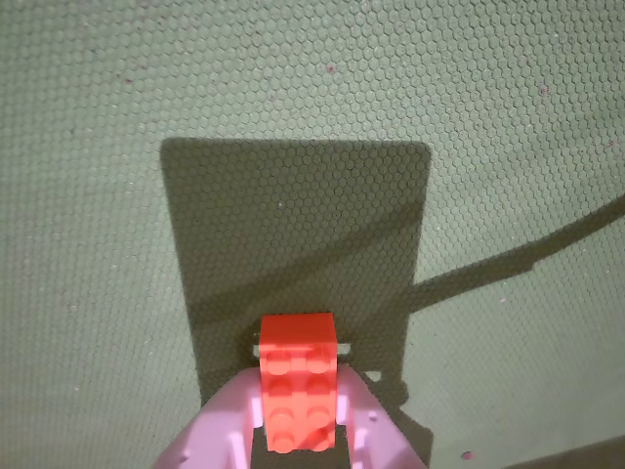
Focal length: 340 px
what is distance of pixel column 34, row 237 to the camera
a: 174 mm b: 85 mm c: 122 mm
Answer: b: 85 mm
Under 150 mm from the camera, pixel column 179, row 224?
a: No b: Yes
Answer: b: Yes
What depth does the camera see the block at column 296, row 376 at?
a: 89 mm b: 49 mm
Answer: a: 89 mm
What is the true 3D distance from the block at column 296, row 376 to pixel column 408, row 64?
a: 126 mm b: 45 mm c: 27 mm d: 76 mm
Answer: d: 76 mm
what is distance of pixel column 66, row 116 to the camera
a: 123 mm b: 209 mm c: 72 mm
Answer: c: 72 mm
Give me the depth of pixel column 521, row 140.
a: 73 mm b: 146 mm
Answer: a: 73 mm
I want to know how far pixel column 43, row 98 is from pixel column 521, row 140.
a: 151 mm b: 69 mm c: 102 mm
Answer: c: 102 mm
